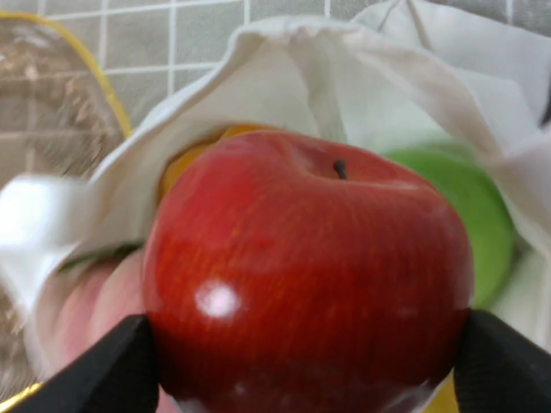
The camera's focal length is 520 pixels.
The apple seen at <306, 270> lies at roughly 88 mm from the camera.
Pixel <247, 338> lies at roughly 89 mm from the camera.
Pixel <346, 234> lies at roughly 92 mm from the camera.
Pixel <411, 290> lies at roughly 93 mm from the camera.
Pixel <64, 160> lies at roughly 311 mm from the camera.
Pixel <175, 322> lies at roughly 97 mm from the camera.
